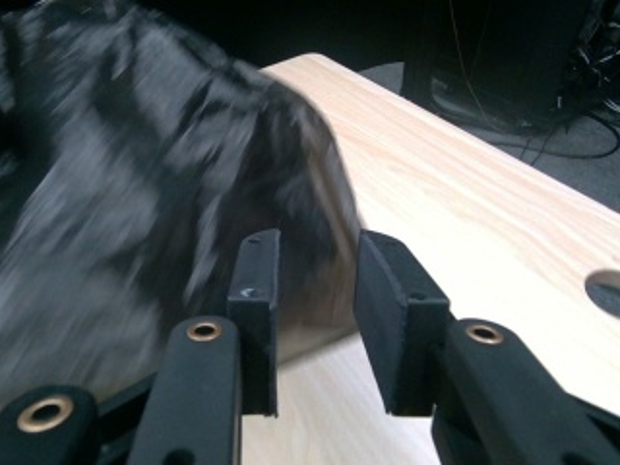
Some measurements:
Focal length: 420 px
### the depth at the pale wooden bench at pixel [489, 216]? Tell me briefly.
Approximately 41.3 centimetres.

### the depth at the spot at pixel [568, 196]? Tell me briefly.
Approximately 42.7 centimetres.

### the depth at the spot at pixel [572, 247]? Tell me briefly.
Approximately 38.2 centimetres.

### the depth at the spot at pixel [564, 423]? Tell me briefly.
Approximately 5.2 centimetres.

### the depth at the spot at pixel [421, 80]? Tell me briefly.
Approximately 161.8 centimetres.

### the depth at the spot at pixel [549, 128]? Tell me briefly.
Approximately 163.2 centimetres.

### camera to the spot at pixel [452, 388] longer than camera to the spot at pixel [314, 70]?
no

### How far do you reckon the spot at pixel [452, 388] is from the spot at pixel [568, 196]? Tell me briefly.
Roughly 42.7 centimetres.

